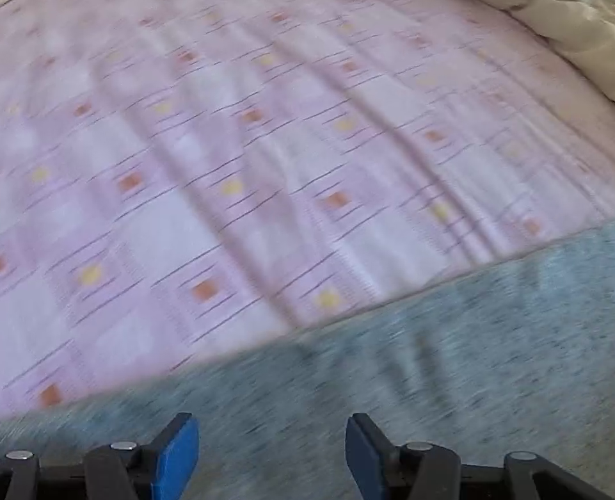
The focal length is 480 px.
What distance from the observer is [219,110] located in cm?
27.1

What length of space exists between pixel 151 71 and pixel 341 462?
271mm

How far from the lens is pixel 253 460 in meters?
0.164

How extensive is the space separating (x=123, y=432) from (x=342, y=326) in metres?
0.098

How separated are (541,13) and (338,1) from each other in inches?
7.03

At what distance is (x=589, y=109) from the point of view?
31.9cm

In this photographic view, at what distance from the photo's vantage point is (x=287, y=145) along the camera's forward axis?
0.259m

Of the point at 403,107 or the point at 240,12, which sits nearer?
the point at 403,107

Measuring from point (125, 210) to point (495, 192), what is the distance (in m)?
0.196

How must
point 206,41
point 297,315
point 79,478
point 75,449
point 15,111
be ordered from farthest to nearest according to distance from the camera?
point 206,41 → point 15,111 → point 297,315 → point 75,449 → point 79,478

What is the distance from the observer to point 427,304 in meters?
0.207

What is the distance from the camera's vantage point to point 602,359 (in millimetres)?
194

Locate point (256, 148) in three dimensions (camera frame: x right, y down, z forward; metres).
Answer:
(-0.026, -0.055, 0.254)

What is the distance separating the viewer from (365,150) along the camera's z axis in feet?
0.861

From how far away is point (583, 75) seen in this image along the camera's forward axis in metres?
0.342

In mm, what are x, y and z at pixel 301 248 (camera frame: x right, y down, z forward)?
(-3, -1, 223)

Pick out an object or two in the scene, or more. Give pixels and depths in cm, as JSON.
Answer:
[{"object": "pink patterned sheet", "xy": [144, 183], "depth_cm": 24.0}]

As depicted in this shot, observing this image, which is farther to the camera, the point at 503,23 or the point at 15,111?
the point at 503,23
